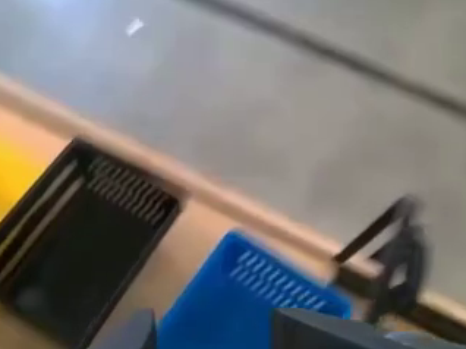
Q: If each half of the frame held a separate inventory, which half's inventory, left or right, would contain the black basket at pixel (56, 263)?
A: left
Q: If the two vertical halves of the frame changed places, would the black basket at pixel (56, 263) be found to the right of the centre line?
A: yes
